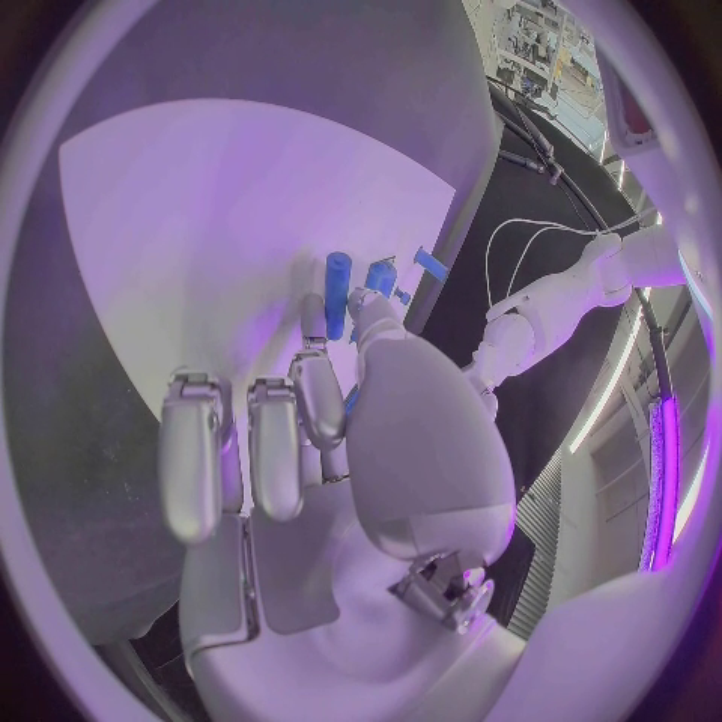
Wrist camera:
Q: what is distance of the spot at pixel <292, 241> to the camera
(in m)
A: From the lens, the spot at pixel <292, 241> is about 0.099 m away.
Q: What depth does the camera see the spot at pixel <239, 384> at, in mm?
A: The range from the camera to the spot at pixel <239, 384> is 121 mm.
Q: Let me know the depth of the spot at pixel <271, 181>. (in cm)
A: The distance between the lens and the spot at pixel <271, 181> is 7.1 cm.
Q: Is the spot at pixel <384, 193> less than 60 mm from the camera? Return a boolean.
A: false
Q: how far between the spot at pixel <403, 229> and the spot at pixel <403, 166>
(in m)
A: The vector from the spot at pixel <403, 229> to the spot at pixel <403, 166> has a length of 0.061 m.
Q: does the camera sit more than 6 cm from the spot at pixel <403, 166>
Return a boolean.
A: true
